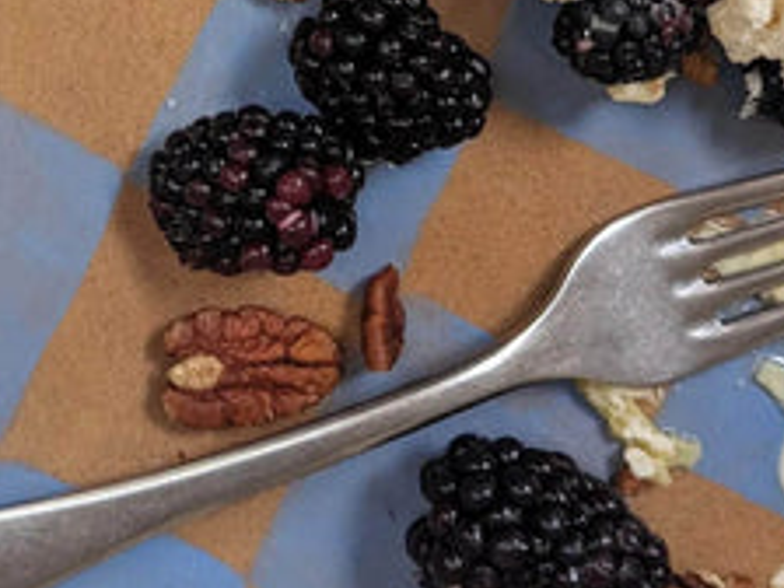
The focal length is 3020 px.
Measure the width of the pecan half at 246,365 from the image.
Just about 1.5 cm.
Please report the distance between the lens and the fork handle at 8,558.
Close to 39.2 cm.
Measure the pecan half at 246,365 for me, longest side.
It measures roughly 2.3 cm.
camera to the pecan half at 246,365 distance pls
It's 40.3 cm away.
